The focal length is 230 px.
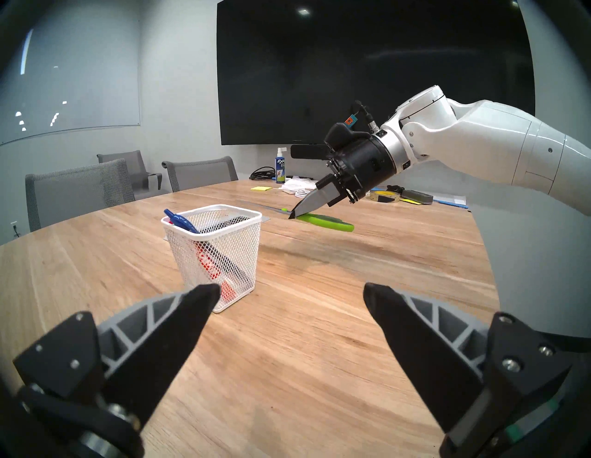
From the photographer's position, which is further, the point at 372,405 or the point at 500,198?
the point at 500,198

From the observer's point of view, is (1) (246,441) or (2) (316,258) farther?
(2) (316,258)

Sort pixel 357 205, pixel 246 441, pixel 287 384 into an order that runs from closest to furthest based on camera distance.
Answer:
pixel 246 441
pixel 287 384
pixel 357 205

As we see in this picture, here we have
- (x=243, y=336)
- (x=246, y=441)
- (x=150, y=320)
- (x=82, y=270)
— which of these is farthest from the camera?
(x=82, y=270)

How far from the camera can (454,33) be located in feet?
2.202

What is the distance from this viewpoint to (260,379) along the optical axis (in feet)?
0.619

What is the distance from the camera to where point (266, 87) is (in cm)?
118.8

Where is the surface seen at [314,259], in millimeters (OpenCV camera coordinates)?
(37, 58, 403)

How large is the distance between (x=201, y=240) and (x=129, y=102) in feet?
8.965

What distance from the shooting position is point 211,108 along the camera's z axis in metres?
1.579

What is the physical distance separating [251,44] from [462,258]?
1455 millimetres

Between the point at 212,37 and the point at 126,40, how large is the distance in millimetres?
1305

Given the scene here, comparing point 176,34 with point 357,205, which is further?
point 176,34

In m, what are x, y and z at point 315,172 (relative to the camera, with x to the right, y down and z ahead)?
(0.131, -0.330, 1.332)

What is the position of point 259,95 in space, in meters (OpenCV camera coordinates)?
(-0.195, -0.751, 1.222)

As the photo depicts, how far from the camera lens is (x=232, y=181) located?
128.6 centimetres

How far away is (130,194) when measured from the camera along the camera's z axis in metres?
0.914

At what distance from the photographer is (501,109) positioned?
235 millimetres

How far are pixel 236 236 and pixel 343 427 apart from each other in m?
0.204

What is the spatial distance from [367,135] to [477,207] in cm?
96.2

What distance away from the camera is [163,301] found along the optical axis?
3.17 inches

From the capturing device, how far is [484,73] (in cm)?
66.8

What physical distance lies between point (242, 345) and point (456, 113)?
423 millimetres
